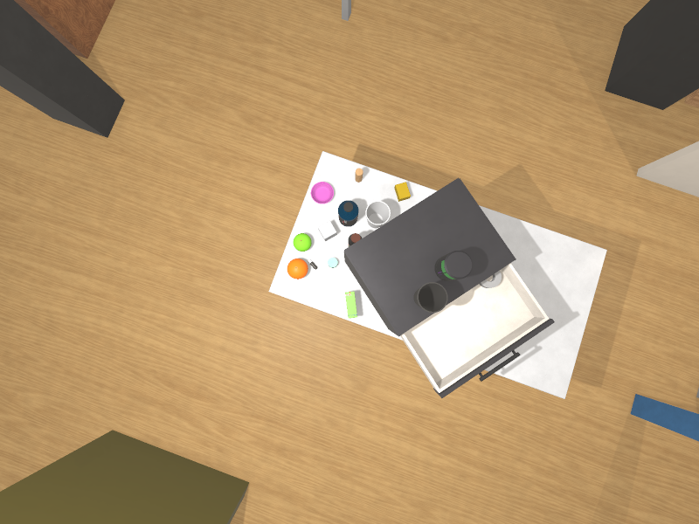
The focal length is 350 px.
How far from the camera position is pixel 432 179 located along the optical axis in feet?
6.589

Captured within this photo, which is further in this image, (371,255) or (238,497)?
(238,497)

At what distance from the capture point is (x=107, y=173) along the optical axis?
2.004m

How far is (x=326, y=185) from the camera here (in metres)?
1.296

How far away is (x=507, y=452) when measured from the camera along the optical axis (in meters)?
1.848

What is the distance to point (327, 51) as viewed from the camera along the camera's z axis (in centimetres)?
209.1

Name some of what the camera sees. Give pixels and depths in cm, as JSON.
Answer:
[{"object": "can", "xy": [453, 265], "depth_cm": 90.2}, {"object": "bottle", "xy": [348, 213], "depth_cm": 116.5}, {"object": "bowl", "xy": [321, 192], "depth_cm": 129.9}, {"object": "block", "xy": [402, 191], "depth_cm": 127.0}]

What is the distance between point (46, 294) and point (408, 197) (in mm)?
2018

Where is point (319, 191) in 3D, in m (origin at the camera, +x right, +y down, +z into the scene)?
(-0.111, -0.259, 1.299)

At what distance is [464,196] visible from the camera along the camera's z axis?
103.5 centimetres

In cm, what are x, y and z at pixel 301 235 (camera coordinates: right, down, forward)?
(-16.6, -9.3, 123.0)

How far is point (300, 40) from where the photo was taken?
209.8 centimetres

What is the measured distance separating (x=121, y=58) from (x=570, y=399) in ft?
10.433

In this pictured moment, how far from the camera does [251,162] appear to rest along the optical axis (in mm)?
2014

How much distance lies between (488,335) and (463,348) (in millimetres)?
88

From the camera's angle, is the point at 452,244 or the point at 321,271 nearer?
the point at 452,244

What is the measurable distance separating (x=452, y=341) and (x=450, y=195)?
17.31 inches

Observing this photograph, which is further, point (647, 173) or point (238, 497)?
point (647, 173)
